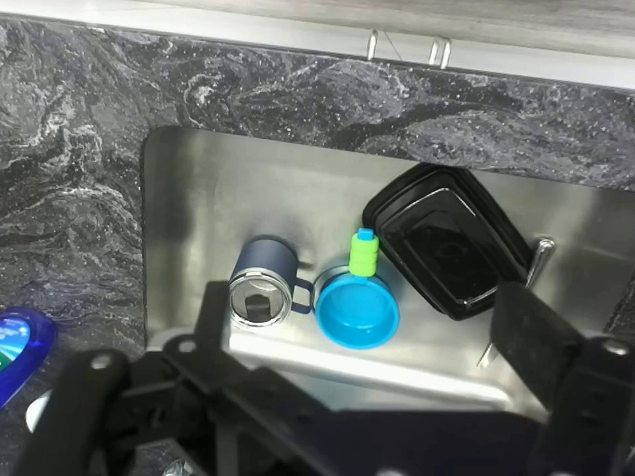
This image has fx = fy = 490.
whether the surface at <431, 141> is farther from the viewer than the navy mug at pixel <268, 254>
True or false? false
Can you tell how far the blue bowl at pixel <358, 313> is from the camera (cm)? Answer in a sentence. In this image, the depth of the blue bowl at pixel <358, 313> is roughly 73 cm.
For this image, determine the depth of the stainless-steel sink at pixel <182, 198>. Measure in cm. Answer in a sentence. The camera is separated from the stainless-steel sink at pixel <182, 198> by 68 cm.
